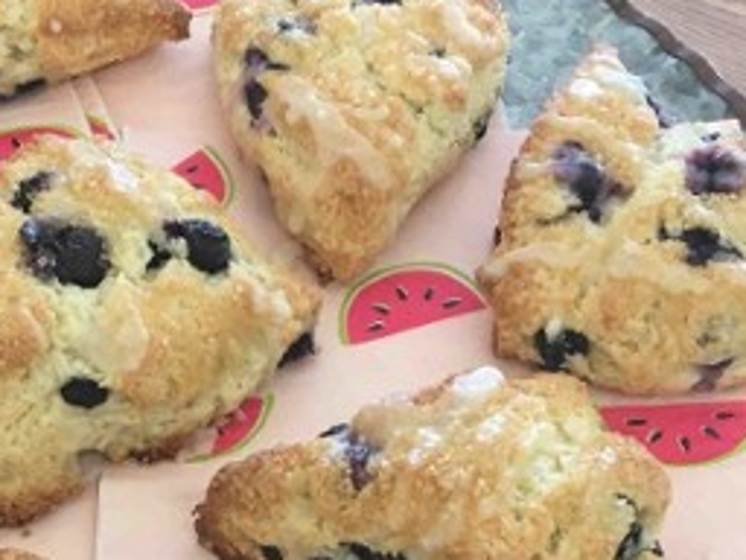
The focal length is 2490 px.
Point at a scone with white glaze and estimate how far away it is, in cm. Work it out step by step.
Position in the image: (458, 520)
Opposite edges: (202, 503), (657, 538)
Span in the image = √((657 - 202)² + (538 - 503)²) = 456 px
True span ≈ 9.6 cm
Distance = focal length · true span / span in the image = 2490 · 9.6 / 456 = 52.4 cm
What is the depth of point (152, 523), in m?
0.55
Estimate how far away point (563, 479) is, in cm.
52.5
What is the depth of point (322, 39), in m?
0.59
